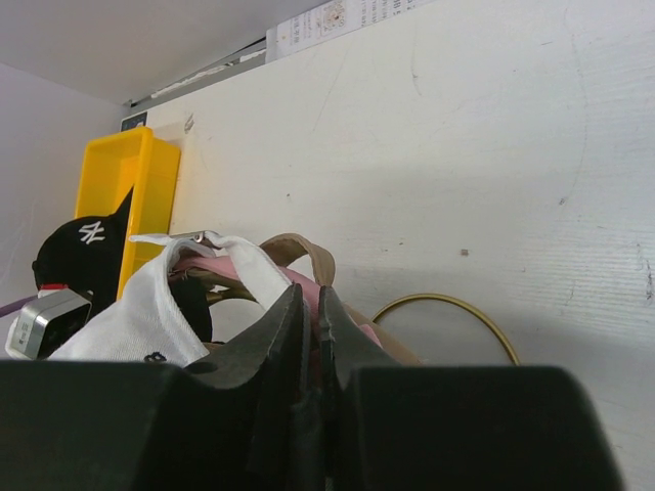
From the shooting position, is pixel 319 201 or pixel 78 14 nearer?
pixel 319 201

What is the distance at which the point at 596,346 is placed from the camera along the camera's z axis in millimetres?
242

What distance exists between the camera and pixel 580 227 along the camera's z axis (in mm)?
255

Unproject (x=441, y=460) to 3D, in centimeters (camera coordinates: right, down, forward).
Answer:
(0.9, 1.6, 3.0)

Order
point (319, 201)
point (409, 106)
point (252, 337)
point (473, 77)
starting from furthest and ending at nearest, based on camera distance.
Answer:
point (319, 201), point (409, 106), point (473, 77), point (252, 337)

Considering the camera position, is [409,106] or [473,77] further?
[409,106]

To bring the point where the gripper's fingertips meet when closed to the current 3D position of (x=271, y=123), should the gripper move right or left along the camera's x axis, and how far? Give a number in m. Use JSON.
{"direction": "left", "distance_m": 0.060}

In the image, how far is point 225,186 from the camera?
51.9 cm

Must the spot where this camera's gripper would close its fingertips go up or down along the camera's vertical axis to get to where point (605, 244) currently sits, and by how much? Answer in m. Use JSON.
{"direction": "up", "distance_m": 0.021}

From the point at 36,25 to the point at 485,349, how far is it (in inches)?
27.96

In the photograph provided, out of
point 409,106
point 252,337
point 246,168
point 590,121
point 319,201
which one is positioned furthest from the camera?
point 246,168

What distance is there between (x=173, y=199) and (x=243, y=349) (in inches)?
22.37

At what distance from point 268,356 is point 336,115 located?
0.362 m

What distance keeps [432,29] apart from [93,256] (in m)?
0.551

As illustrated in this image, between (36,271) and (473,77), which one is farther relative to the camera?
(36,271)

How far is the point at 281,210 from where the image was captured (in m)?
0.442

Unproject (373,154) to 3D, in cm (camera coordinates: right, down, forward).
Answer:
(4.1, -8.9, 36.9)

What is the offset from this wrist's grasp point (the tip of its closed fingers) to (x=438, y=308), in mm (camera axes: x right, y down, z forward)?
(92, 28, 162)

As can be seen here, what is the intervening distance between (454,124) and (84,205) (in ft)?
2.176

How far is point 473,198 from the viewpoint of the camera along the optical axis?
11.93 inches

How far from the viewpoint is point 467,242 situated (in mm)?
303

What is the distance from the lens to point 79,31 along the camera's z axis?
1.858 ft

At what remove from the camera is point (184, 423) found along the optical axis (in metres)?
0.039

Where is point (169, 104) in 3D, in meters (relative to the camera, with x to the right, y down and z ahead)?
(-0.261, -0.242, 0.655)

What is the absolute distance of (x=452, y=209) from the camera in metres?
0.313

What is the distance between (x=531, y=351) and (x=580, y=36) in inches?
8.45

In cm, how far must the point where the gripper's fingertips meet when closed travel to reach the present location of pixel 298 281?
1.8
